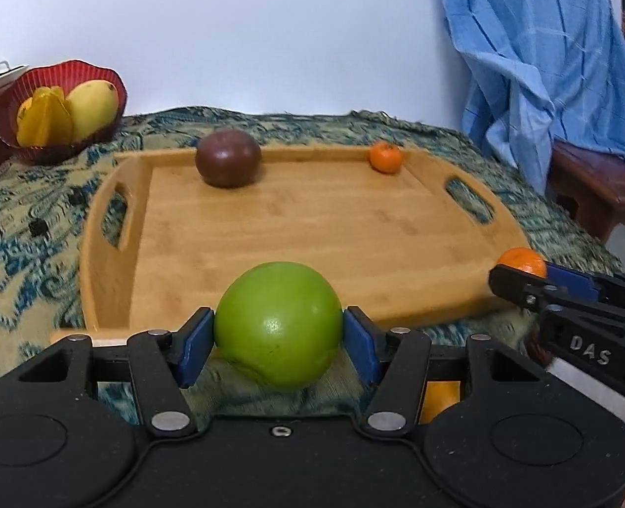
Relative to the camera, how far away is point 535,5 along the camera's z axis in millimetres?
567

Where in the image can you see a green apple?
(278, 324)

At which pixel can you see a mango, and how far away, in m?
(95, 106), 0.395 m

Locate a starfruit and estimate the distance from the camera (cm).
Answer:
(43, 116), 34.0 cm

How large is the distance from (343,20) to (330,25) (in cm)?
3.0

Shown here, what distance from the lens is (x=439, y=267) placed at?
0.290m

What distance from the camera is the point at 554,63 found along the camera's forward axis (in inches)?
24.75

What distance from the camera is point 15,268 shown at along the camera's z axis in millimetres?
231

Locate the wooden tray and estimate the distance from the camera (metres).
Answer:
[332, 250], 0.290 metres

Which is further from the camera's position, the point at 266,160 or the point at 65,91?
the point at 65,91

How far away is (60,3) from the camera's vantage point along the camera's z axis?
0.454 m

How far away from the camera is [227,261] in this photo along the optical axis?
0.264 m

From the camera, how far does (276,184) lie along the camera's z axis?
36.1 centimetres

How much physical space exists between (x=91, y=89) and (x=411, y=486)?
52.0 cm

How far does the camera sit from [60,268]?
237 mm

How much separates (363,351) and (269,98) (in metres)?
0.686

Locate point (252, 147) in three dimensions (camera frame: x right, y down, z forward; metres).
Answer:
(-0.057, -0.102, 0.341)

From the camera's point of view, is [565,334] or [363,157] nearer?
[565,334]

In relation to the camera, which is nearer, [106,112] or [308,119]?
[106,112]

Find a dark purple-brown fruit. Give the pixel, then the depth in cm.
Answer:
(229, 158), 32.6 cm

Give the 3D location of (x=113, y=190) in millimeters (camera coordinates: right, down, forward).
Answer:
(-165, -51, 272)

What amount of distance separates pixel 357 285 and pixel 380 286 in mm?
17

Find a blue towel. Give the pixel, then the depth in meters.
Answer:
(540,37), 0.590 meters
